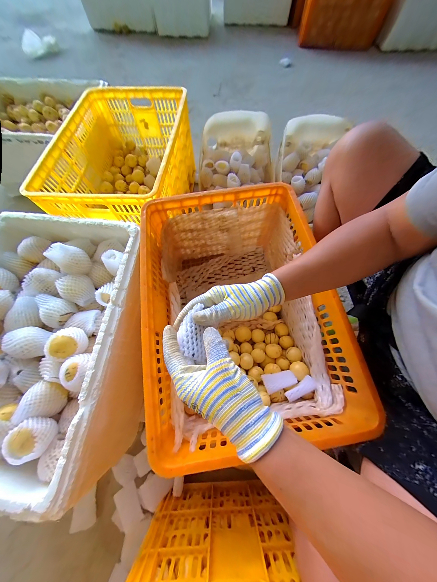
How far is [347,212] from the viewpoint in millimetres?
470

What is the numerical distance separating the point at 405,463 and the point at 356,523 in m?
0.194

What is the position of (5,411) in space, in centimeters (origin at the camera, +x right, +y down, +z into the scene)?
(-42.2, 23.9, 36.3)

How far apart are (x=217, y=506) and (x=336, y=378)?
45.9 centimetres

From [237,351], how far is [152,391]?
309mm

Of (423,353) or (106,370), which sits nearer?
(423,353)

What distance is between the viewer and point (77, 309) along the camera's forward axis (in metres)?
0.473

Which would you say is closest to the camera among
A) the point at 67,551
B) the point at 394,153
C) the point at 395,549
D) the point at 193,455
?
the point at 395,549

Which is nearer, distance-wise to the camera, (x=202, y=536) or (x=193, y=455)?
(x=193, y=455)

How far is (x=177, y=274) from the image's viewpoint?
0.696m

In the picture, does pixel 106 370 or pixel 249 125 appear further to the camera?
pixel 249 125

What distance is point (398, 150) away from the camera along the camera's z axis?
36.2 centimetres

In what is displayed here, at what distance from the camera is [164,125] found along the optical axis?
82.7 centimetres

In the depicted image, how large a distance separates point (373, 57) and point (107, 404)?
2.994m

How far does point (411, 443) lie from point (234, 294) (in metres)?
0.334

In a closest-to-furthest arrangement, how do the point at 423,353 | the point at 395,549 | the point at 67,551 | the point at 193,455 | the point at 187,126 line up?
1. the point at 395,549
2. the point at 423,353
3. the point at 193,455
4. the point at 67,551
5. the point at 187,126

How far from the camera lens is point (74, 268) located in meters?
0.483

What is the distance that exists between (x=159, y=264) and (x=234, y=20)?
231.6cm

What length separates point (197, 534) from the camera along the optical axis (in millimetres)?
402

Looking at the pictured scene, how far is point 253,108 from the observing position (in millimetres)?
1498

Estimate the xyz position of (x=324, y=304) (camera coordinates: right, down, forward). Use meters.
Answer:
(0.248, 0.032, 0.430)

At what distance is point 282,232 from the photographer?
54.2 cm

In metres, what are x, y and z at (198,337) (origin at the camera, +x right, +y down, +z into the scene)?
(-0.029, 0.067, 0.262)
